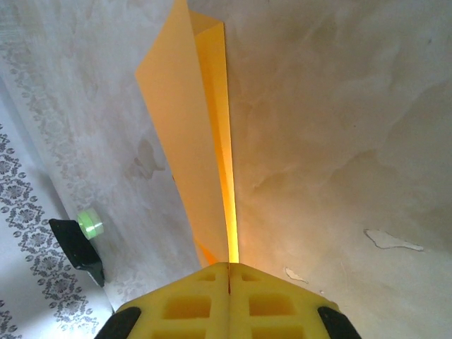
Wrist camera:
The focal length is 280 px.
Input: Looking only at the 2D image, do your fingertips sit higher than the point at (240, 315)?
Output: Yes.
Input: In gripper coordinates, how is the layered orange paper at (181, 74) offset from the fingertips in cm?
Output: 2.0cm left, then 5.8cm up, then 6.0cm forward.
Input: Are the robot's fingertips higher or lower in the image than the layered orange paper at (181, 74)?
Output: Lower.
